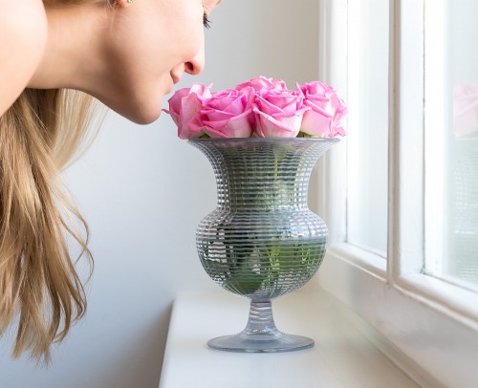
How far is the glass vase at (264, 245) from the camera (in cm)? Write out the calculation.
Opposite edges: (264, 137), (264, 352)
Actual size: about 25.2 cm
Size in the image = 352 - 137 = 215 px
Focal length: about 900 px
Distance from the camera = focal length * actual size / size in the image = 900 * 25.2 / 215 = 105.5 cm
